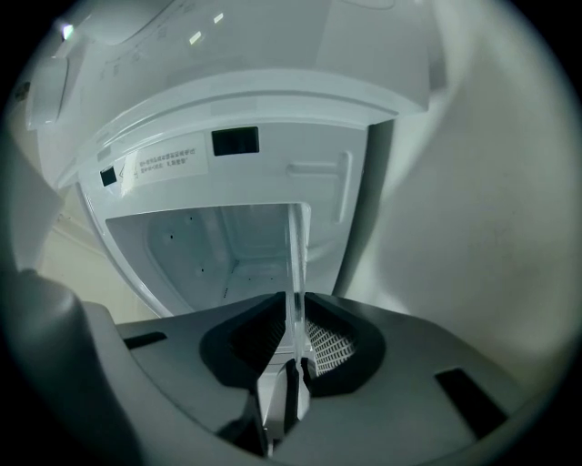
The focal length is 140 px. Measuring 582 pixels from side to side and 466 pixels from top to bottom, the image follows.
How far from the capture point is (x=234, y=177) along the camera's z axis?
0.062 metres

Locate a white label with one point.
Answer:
[165, 164]

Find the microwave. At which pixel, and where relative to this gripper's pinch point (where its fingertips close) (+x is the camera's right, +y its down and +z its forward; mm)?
[301,118], offset (11, -102, -55)

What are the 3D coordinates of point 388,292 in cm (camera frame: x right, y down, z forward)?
(6.4, 4.2, 7.6)

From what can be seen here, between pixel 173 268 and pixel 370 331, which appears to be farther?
pixel 173 268

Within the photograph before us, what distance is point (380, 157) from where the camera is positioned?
7.3cm

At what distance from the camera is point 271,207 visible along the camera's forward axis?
0.337m

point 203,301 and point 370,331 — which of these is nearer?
point 370,331

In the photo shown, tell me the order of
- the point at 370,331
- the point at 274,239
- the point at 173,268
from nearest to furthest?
1. the point at 370,331
2. the point at 173,268
3. the point at 274,239

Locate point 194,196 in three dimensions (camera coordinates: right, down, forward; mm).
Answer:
(-54, -19, 65)

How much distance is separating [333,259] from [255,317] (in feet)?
0.212

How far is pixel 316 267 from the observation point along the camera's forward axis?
0.100 metres

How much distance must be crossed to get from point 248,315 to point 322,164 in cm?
9.1

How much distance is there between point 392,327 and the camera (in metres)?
0.052

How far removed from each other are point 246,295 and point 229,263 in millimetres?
116

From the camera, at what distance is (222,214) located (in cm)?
33.7

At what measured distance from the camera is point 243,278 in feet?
1.223

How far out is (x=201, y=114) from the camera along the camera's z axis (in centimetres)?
4.4

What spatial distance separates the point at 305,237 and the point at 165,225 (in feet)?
0.720
